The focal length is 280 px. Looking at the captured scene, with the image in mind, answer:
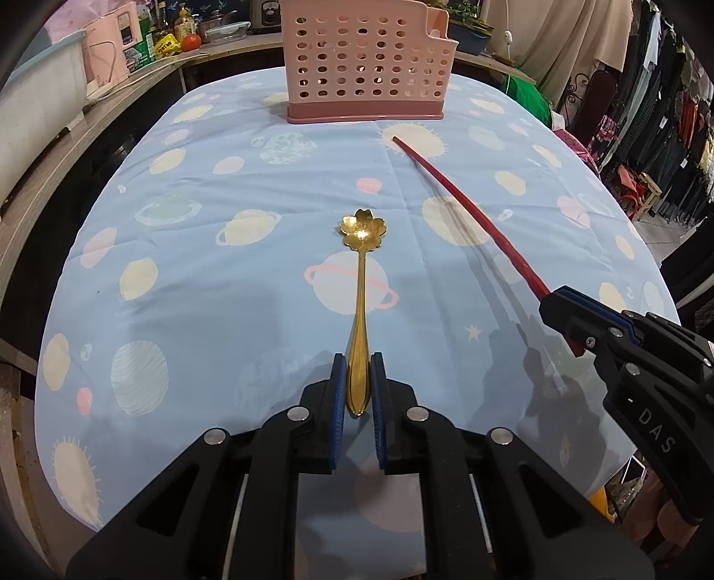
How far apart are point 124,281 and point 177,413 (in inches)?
4.21

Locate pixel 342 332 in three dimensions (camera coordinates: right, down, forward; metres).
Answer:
(-0.008, 0.022, 0.138)

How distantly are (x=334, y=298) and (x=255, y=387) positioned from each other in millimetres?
63

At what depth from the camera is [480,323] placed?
0.145 meters

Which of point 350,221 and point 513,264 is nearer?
point 513,264

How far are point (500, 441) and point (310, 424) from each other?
0.057m

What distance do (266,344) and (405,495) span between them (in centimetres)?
10.1

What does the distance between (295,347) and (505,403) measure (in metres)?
0.114

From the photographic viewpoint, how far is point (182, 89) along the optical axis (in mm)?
478

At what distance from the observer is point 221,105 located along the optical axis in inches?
11.45

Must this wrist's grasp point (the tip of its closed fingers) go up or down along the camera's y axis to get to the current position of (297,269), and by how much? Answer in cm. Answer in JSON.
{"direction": "up", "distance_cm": 4.6}

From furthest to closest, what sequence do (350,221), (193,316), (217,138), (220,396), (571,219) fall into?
(217,138), (571,219), (350,221), (193,316), (220,396)

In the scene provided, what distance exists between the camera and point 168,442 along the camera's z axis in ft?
0.325

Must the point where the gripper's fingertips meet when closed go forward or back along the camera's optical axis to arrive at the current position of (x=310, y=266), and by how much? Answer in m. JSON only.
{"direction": "forward", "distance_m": 0.027}

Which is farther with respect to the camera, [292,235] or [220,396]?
[292,235]

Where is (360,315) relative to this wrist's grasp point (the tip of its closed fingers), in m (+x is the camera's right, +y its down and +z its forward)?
(0.002, -0.021, 0.012)

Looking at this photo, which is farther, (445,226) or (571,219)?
(571,219)

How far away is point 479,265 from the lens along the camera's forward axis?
166 millimetres

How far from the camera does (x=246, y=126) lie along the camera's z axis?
0.247m

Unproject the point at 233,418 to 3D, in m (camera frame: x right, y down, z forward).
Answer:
(-0.060, 0.062, 0.112)

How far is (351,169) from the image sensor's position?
20.7 cm

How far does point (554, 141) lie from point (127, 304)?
1.855 feet

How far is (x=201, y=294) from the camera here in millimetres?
143

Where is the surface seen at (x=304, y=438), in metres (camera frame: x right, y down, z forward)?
(-0.016, 0.044, 0.072)

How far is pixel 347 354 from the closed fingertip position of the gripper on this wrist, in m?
0.006

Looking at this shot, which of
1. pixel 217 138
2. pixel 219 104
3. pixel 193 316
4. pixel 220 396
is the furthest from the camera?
pixel 219 104

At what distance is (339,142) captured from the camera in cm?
23.0
